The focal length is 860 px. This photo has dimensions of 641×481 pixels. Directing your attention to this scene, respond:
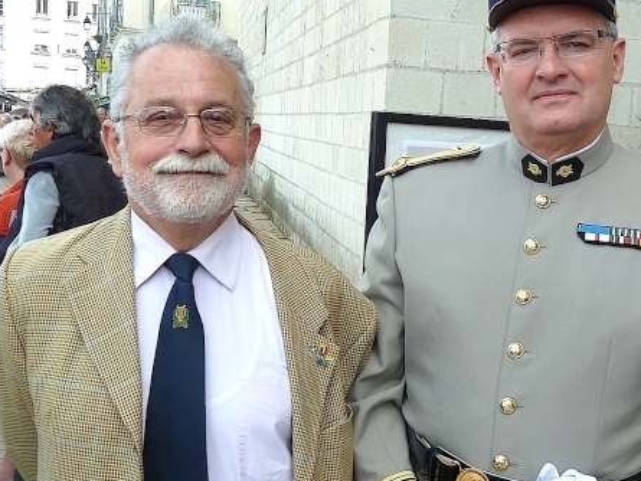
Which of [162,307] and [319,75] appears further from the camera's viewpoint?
[319,75]

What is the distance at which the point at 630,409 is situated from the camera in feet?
5.52

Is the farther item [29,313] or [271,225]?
[271,225]

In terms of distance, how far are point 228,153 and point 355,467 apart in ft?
2.43

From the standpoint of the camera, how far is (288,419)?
179 centimetres

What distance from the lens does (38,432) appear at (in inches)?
73.8

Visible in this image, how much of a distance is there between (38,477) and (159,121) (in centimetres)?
80

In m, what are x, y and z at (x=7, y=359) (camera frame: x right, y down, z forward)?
(-0.67, 0.26, 1.91)

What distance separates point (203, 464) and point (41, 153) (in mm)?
2544

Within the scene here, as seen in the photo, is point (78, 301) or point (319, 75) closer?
point (78, 301)

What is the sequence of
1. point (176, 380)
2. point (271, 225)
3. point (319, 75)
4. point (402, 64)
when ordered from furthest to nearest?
1. point (271, 225)
2. point (319, 75)
3. point (402, 64)
4. point (176, 380)

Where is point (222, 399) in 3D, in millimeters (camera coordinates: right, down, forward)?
(-195, 319, 1753)

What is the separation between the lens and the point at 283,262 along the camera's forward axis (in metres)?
1.94

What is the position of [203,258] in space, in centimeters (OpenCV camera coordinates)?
(-25, 4, 186)

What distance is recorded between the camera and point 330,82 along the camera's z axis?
8139 mm

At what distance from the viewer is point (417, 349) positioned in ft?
6.16

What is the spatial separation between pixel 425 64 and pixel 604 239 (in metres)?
4.35

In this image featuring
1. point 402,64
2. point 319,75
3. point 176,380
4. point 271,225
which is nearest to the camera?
point 176,380

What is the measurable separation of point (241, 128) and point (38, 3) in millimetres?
75993

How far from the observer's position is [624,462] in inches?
66.9

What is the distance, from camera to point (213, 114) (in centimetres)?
184

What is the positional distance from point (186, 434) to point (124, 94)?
2.37 ft

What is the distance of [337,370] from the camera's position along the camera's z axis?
1.85 m
